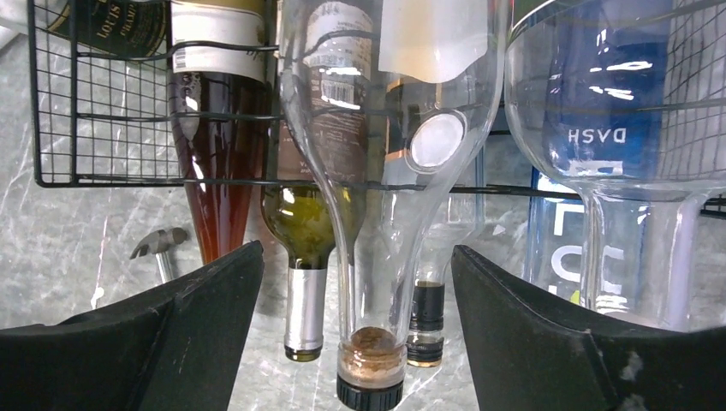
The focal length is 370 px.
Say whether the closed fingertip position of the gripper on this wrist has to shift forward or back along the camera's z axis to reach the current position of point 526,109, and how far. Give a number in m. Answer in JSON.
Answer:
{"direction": "back", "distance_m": 0.019}

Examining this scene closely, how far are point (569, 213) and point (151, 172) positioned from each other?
15.38 inches

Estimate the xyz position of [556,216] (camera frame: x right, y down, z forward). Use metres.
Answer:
(0.107, 0.007, 0.211)

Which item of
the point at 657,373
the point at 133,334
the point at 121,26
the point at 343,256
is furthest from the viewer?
the point at 121,26

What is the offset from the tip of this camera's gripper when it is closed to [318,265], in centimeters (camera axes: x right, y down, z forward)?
(-3.1, 2.6, 12.1)

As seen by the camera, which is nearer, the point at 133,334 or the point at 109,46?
the point at 133,334

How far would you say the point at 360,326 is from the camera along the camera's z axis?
155mm

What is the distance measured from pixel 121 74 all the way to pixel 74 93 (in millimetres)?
180

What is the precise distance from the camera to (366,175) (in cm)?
14.4

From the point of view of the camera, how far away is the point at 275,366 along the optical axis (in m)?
0.358

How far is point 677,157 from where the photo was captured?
0.112m

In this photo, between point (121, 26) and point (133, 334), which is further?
point (121, 26)

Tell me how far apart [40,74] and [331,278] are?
426 mm

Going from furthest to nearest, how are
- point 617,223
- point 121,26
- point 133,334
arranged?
point 121,26 → point 617,223 → point 133,334

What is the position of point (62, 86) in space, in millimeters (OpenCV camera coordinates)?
(-352, -134, 421)

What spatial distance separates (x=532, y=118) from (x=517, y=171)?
0.163 metres

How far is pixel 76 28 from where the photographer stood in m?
0.255

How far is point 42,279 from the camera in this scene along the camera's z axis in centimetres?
45.0

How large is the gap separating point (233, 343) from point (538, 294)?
9.2cm

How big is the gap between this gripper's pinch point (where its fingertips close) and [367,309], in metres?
0.026

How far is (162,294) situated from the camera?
0.297 ft

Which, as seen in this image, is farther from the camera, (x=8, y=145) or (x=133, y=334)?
(x=8, y=145)

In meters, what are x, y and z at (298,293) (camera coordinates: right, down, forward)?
(-0.052, 0.065, 0.270)

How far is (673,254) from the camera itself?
123 mm

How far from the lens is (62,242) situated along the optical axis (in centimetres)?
43.6

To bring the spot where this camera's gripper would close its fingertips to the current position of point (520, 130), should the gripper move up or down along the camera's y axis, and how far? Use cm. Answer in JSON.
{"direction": "up", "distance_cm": 4.6}

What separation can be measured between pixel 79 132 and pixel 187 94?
0.242 meters
